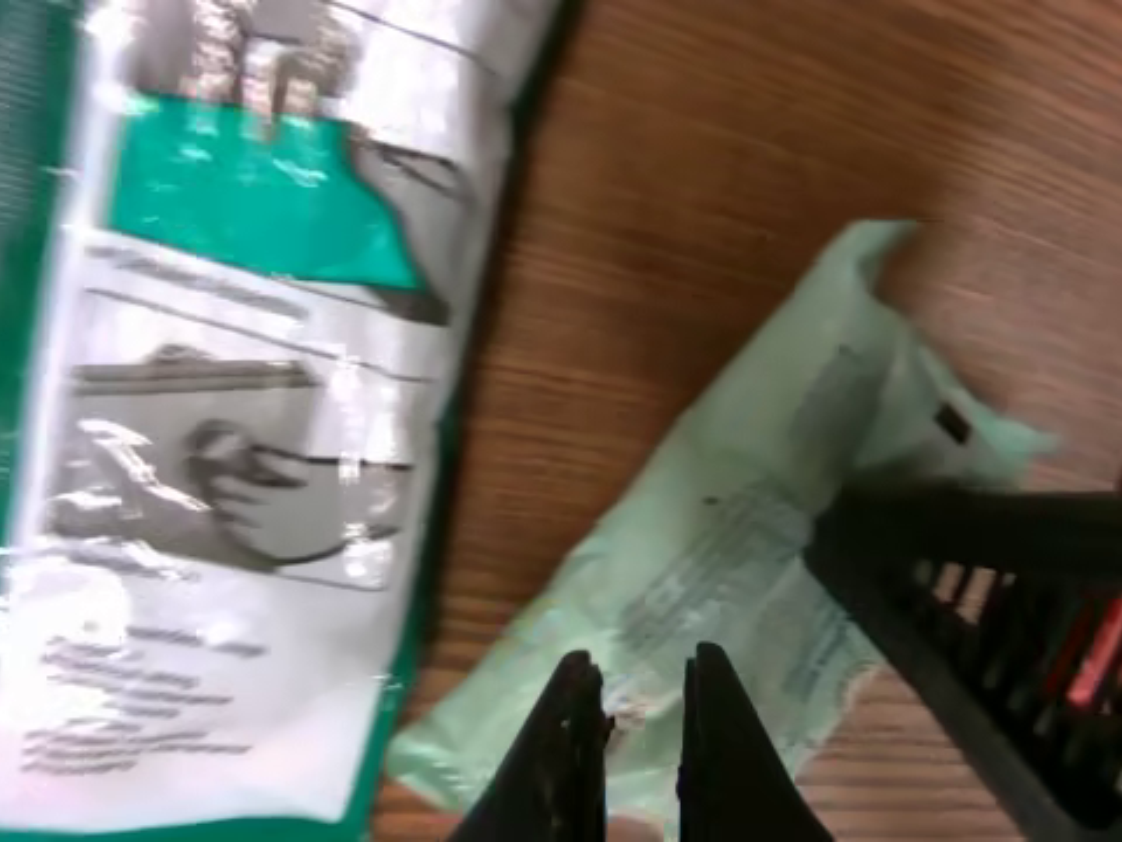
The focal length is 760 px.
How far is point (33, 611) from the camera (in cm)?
11.7
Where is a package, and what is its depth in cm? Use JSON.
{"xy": [835, 408], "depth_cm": 13.9}
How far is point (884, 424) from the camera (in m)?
0.14
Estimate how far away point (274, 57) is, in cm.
10.2
